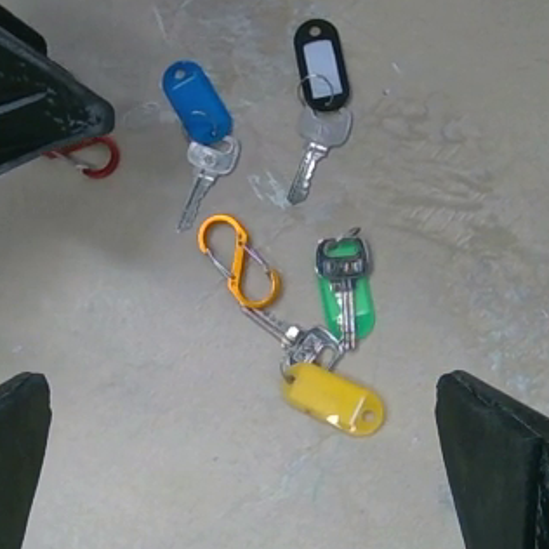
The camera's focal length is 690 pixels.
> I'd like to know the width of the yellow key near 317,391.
21mm
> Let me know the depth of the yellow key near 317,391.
314mm
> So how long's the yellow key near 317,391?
48mm
